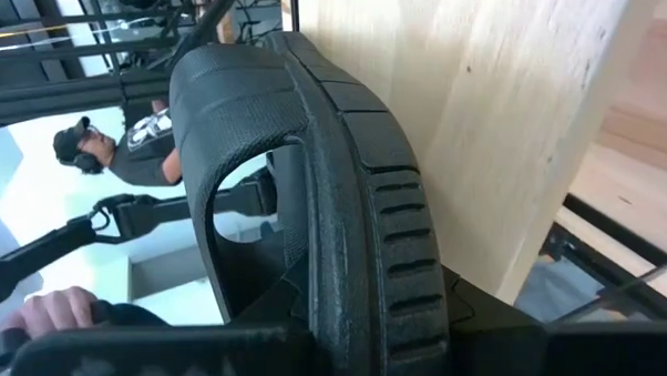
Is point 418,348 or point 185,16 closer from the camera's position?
point 418,348

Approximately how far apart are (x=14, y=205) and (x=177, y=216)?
407.0 centimetres

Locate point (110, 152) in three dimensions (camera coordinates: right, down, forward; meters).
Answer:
(-1.260, -0.201, 2.015)

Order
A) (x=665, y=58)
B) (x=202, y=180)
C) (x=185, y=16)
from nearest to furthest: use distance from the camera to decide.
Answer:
(x=202, y=180)
(x=665, y=58)
(x=185, y=16)

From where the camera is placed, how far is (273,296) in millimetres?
68

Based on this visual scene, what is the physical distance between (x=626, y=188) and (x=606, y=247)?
0.045 m

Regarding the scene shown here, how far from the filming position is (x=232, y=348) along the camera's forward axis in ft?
0.112

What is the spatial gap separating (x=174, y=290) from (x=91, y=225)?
366.8 cm

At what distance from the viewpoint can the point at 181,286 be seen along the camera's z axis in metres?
3.924

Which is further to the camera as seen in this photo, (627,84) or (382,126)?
(627,84)

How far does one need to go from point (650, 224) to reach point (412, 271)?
0.225 m

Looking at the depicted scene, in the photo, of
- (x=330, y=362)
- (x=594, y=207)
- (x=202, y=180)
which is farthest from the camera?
(x=594, y=207)

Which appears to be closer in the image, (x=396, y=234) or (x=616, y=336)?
(x=616, y=336)

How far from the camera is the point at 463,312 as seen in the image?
62 mm

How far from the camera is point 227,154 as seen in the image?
91 mm

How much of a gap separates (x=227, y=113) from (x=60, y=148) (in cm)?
233.0

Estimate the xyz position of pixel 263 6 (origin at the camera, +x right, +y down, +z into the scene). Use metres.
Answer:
(-0.301, -0.778, 1.528)

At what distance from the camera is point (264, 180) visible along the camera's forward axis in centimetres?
68.4

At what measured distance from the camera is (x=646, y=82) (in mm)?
199

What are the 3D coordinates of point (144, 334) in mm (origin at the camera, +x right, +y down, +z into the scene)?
(-18, 14, 35)

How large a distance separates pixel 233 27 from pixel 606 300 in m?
1.586

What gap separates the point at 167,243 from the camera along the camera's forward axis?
4356mm

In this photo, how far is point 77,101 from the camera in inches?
19.30
